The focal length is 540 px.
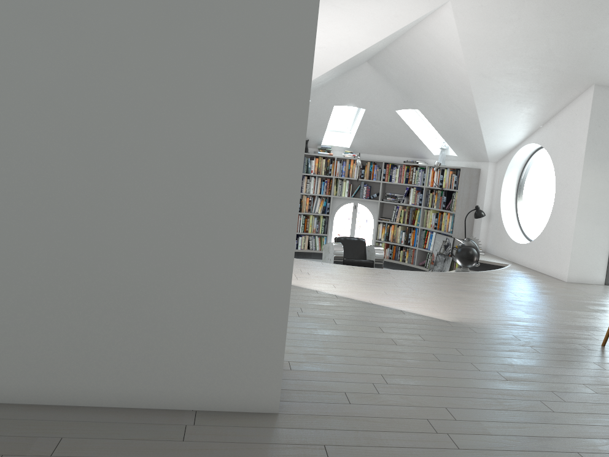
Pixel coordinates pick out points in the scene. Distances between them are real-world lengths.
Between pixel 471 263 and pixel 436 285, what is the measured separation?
197 centimetres

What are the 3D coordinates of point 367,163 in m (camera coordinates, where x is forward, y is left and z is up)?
(10.60, -1.23, 1.28)

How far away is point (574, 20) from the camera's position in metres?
5.46

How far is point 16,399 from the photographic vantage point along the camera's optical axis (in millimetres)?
2323

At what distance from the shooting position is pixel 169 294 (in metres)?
2.35

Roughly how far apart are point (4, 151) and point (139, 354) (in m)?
1.00

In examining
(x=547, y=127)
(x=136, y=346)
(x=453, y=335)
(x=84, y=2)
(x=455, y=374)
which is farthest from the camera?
(x=547, y=127)

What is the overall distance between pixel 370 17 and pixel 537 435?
4370mm

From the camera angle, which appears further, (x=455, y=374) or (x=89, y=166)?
(x=455, y=374)

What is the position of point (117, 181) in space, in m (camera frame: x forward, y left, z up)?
(2.26, 0.78, 0.20)

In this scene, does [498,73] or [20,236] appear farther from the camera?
[498,73]

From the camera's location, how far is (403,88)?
28.0ft

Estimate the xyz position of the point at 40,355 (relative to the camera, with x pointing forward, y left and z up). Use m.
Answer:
(2.31, 1.11, -0.53)

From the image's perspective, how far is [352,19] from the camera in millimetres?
5600

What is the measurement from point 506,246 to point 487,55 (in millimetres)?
3354

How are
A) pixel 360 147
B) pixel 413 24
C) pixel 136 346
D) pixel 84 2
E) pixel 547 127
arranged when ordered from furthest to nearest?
pixel 360 147 → pixel 547 127 → pixel 413 24 → pixel 136 346 → pixel 84 2

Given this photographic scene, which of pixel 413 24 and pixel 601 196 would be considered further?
pixel 601 196

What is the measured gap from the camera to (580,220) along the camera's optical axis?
22.1 feet

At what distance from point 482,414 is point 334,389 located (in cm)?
73

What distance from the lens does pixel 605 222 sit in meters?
6.79

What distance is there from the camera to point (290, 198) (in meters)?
2.36

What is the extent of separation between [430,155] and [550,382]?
7362 millimetres

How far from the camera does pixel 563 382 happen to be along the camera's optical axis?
10.6 feet
